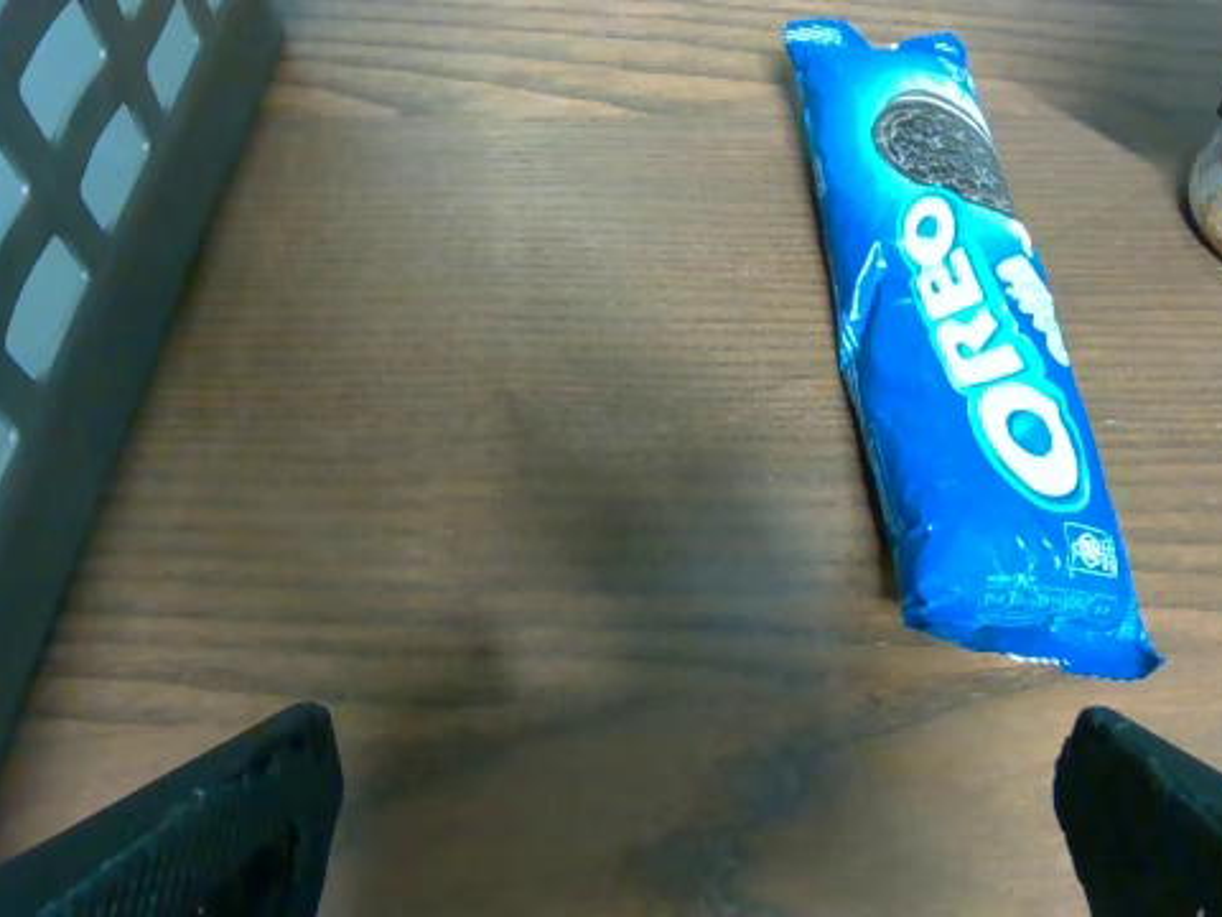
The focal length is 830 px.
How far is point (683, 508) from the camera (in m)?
0.20
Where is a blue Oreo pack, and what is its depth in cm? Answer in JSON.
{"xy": [955, 368], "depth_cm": 19.2}
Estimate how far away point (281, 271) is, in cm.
22.2
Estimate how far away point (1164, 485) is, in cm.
21.2
